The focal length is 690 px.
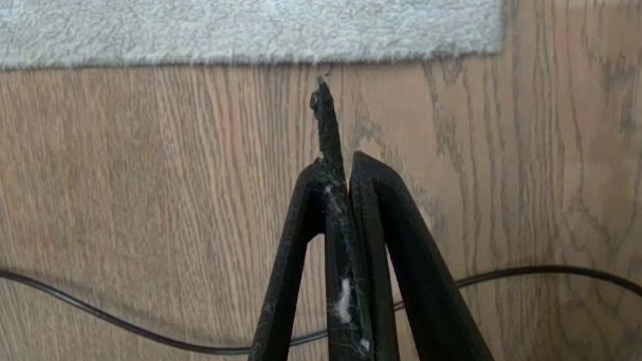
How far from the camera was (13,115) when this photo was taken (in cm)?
47.9

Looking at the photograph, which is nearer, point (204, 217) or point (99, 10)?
point (99, 10)

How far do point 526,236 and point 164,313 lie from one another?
0.29 metres

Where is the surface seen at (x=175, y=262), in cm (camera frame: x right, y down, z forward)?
(-11.4, 6.4, 52.3)

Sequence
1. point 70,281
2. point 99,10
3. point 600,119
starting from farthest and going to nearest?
point 70,281 > point 600,119 > point 99,10

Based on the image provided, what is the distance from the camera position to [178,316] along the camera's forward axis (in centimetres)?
54.0

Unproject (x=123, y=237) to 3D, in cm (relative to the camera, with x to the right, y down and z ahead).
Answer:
(-15.2, 4.5, 51.5)

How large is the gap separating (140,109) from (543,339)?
0.36 m

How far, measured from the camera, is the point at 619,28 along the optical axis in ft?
1.52

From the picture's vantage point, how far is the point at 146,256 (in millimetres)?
521

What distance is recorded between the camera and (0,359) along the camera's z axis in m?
0.56

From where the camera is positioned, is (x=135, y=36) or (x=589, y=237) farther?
(x=589, y=237)

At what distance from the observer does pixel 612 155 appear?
1.621 ft

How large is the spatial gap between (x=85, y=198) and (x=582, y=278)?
38.2cm

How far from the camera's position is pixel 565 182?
50.1 cm

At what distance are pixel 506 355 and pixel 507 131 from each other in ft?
0.62

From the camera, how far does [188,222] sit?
51.1 cm

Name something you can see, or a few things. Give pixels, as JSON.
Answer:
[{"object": "cable", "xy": [58, 294]}]
